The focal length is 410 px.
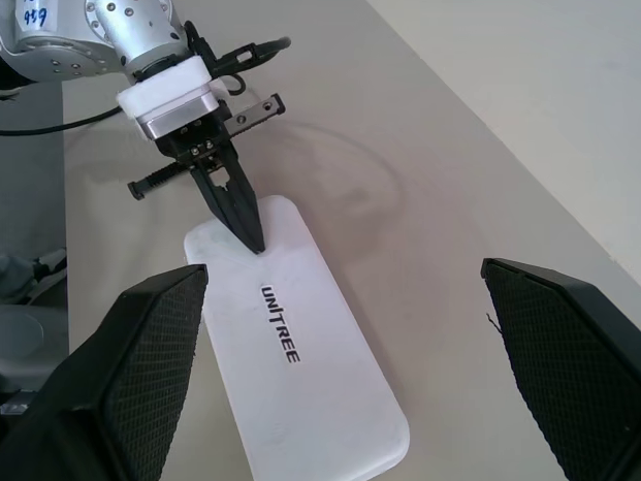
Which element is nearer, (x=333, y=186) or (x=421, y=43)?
(x=333, y=186)

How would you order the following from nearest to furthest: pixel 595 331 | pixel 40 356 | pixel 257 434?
pixel 595 331
pixel 257 434
pixel 40 356

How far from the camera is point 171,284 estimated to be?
81mm

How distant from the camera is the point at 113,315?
0.07m

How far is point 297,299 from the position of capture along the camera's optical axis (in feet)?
0.97

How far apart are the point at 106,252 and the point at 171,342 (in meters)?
0.30

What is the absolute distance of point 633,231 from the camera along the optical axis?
0.31 m

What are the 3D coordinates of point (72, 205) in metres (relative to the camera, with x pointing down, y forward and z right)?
(-0.032, 0.362, -0.226)

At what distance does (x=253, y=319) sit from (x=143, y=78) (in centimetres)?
17.2

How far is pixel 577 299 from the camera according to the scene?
0.07 meters

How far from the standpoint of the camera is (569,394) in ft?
0.23

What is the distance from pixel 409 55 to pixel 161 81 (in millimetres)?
325

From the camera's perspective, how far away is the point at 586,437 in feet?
0.22

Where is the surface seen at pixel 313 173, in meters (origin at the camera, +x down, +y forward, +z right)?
(-0.059, 0.363, -0.007)

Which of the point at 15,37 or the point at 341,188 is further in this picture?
the point at 341,188

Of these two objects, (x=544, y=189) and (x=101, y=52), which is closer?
(x=101, y=52)

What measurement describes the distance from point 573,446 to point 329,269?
0.24 metres

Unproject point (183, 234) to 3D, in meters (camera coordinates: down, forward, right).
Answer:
(-0.005, 0.334, -0.114)

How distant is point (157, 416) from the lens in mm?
69

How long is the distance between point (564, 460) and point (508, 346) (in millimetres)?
25

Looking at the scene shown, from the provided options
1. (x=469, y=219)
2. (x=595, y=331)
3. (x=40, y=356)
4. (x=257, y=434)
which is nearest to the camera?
(x=595, y=331)

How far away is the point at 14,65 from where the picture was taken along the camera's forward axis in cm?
26.3

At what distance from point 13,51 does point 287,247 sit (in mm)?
223
